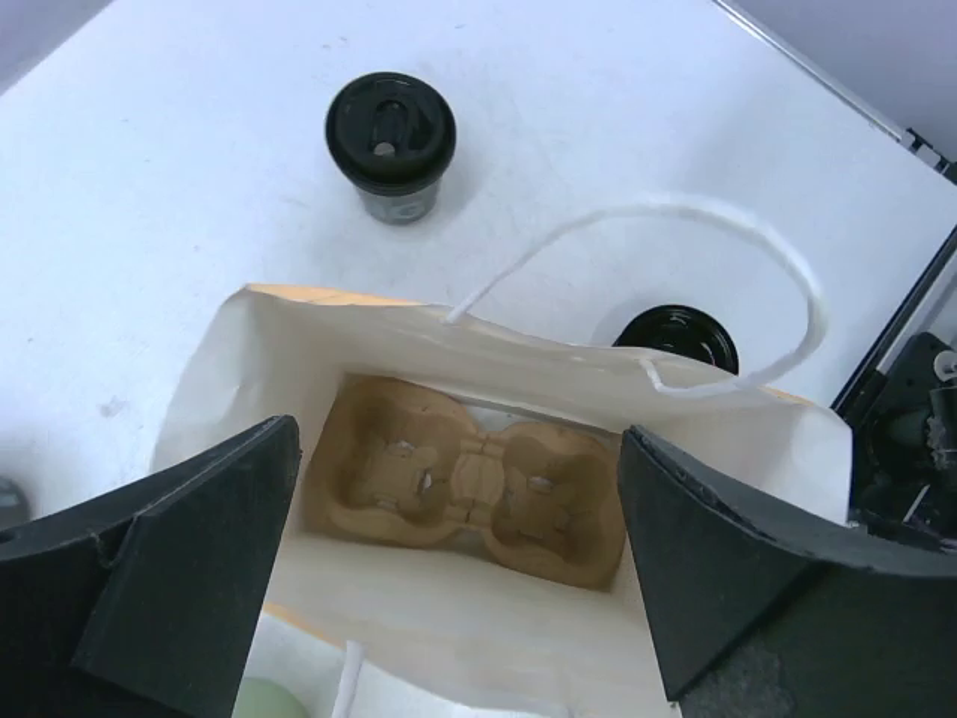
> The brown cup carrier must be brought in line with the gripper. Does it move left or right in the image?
right
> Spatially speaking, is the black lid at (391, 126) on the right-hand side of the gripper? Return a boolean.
false
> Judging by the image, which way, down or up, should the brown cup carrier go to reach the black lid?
up
